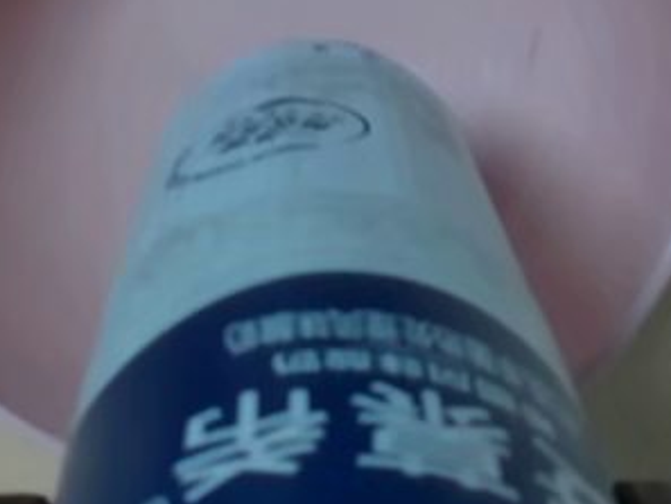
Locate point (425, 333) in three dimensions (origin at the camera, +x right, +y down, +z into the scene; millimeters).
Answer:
(7, 6, 106)

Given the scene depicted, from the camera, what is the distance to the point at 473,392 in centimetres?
10.2

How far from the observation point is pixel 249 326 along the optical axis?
106mm

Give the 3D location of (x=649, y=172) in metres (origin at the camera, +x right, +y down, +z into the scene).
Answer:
(0.054, -0.014, 0.243)

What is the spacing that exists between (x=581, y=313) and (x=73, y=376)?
0.095 meters

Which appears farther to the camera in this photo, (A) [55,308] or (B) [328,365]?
(A) [55,308]

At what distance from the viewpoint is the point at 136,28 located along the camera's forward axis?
285 mm

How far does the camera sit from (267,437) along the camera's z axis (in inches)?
3.65

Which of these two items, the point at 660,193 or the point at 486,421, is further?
the point at 660,193

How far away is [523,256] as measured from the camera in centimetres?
27.1

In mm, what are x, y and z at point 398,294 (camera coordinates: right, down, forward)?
(5, 3, 111)

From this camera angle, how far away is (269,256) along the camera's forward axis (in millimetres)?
116

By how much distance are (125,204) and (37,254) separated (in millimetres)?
24

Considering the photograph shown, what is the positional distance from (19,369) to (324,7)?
0.096 meters

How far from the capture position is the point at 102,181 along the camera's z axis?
0.289 m

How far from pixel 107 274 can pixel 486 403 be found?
0.632ft

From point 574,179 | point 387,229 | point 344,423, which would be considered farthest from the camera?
point 574,179

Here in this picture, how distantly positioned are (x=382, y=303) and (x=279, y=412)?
1.7 cm

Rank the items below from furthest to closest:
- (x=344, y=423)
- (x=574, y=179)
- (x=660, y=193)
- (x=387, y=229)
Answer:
(x=574, y=179) → (x=660, y=193) → (x=387, y=229) → (x=344, y=423)

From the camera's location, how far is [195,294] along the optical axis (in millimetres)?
114

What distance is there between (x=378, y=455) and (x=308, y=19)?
20.2 centimetres

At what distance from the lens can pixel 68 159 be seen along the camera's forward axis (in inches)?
11.25

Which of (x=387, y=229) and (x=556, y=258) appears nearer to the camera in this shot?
(x=387, y=229)
